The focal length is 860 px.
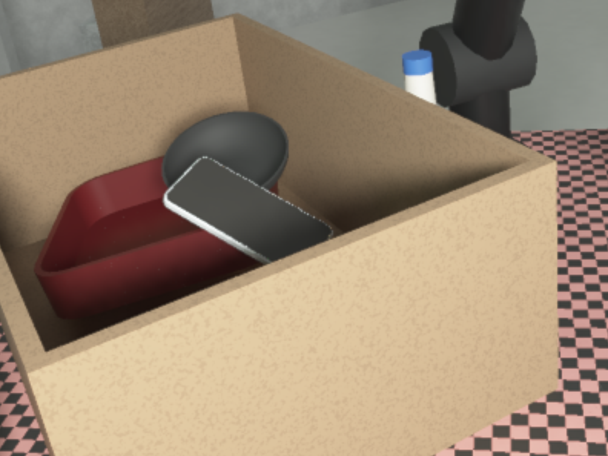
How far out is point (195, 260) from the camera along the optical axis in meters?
0.865

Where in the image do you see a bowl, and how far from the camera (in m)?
[231, 146], 0.942 m

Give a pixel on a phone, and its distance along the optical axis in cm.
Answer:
(243, 212), 82.0 cm

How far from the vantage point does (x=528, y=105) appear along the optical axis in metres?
2.780

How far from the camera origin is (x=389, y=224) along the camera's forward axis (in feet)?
1.970

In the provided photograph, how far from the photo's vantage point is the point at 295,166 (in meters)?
1.093

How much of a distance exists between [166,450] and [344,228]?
48.2 centimetres

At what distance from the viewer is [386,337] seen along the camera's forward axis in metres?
0.636

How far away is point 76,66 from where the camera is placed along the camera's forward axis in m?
1.042

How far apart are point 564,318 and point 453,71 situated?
306 millimetres

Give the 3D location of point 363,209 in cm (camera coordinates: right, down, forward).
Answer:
(6.6, -2.1, 95.6)

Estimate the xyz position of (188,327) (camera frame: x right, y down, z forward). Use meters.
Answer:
(-0.072, 0.062, 0.551)

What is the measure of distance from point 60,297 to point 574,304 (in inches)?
20.09

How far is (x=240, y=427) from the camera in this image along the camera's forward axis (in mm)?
604

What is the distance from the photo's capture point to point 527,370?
2.391 ft

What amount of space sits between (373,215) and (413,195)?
10.3cm
